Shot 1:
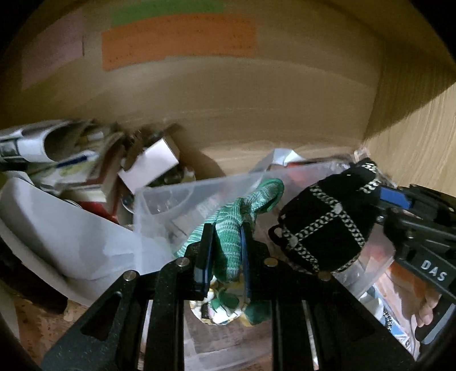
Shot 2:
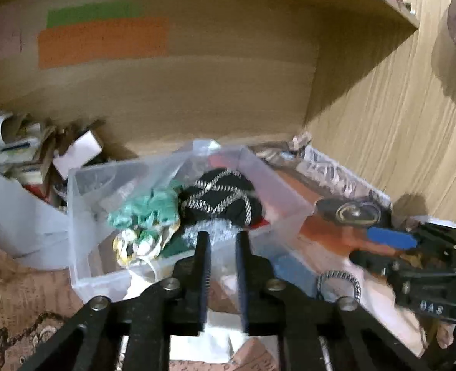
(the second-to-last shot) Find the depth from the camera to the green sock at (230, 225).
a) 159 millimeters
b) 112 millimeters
b
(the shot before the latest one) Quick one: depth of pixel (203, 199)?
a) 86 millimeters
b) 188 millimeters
b
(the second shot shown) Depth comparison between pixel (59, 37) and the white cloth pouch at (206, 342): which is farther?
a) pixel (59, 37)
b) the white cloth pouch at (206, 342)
a
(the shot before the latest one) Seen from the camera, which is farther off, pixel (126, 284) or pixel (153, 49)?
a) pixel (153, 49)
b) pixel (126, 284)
a
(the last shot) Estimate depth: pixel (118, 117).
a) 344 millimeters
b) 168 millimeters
a
